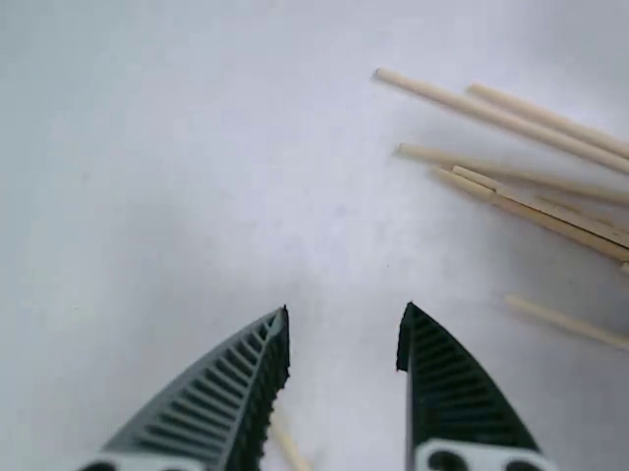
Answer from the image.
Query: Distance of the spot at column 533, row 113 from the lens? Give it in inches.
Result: 9.3 inches or so.
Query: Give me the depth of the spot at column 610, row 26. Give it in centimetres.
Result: Somewhere near 25.4 centimetres.
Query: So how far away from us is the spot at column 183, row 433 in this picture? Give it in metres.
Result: I'd say 0.083 metres.
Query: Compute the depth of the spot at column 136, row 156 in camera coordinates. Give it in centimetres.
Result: Approximately 26.2 centimetres.
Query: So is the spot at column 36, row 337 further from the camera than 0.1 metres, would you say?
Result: Yes
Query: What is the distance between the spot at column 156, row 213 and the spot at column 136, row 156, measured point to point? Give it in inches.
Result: Just about 1.7 inches.
